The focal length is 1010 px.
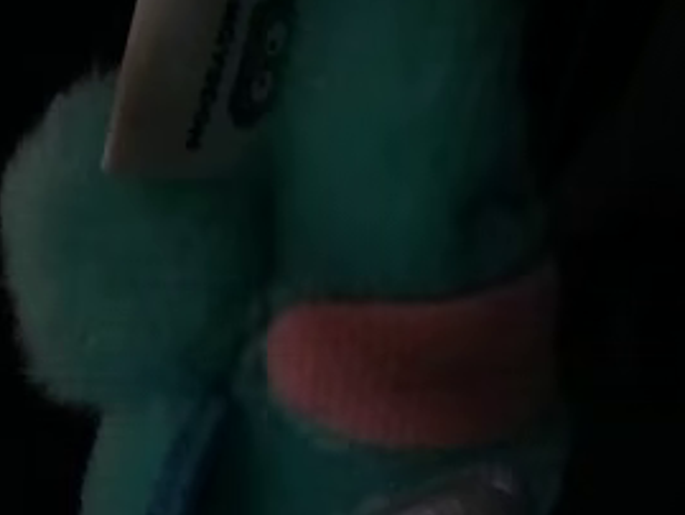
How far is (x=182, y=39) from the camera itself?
72 millimetres

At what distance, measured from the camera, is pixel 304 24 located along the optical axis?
7.8cm

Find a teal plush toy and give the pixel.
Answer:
(309,335)

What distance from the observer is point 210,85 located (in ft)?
0.25

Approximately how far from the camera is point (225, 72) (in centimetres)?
7.5

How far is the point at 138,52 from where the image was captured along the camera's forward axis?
7.2cm

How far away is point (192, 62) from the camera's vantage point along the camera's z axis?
0.07 meters

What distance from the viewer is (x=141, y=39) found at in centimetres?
7.1
